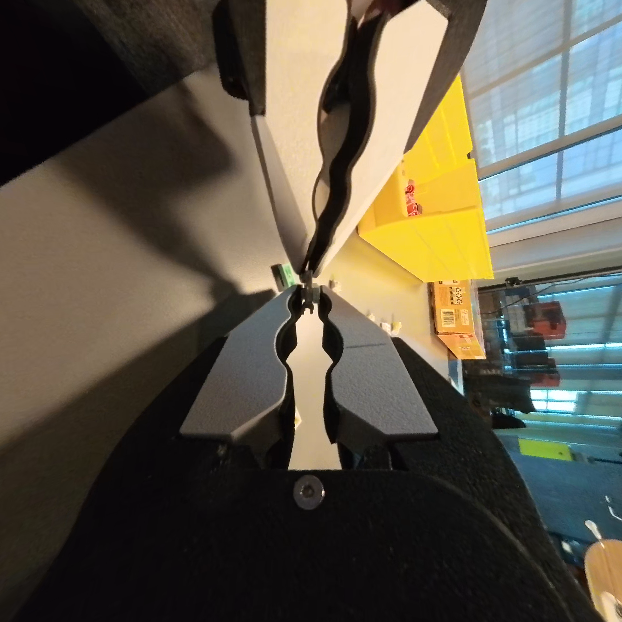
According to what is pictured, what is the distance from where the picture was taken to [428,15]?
86 mm

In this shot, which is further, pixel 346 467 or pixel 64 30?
pixel 346 467

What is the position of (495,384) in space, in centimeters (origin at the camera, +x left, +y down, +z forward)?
(-235.7, 94.1, 333.3)

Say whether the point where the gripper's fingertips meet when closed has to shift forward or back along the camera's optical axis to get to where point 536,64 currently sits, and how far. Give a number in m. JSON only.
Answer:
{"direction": "forward", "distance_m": 1.872}

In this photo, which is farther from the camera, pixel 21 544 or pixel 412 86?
pixel 412 86

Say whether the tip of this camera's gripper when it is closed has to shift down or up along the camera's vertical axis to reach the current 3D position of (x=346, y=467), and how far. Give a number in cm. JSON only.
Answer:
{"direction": "down", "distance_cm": 12.5}

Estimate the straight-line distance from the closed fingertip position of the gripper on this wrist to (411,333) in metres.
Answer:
0.26

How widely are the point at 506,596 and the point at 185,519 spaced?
0.05 meters

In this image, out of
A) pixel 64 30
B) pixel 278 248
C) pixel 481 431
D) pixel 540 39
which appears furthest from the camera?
pixel 540 39

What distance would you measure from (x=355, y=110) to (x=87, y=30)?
10.1 cm

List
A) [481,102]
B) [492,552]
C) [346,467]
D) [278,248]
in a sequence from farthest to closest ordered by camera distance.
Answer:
[481,102]
[346,467]
[278,248]
[492,552]

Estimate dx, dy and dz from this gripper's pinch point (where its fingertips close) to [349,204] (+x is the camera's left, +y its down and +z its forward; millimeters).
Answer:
(-16, -31, -44)

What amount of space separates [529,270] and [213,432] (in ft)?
13.22

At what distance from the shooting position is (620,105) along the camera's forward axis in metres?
2.10

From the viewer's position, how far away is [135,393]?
89 mm

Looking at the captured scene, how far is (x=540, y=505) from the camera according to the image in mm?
3373

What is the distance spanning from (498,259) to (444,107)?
3.49 metres

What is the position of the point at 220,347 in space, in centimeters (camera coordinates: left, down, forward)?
(3.2, 1.3, 9.1)

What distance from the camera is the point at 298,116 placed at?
0.09m

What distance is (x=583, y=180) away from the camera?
100.79 inches

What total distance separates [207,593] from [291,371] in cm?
11.5

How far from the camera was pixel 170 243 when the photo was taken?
0.11 m

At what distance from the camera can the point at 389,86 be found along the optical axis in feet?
0.30

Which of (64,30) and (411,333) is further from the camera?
(411,333)

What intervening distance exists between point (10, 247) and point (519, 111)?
338.0cm

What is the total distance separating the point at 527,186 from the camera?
2.72 m

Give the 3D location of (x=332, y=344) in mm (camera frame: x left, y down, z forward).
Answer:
(-9, 13, 103)
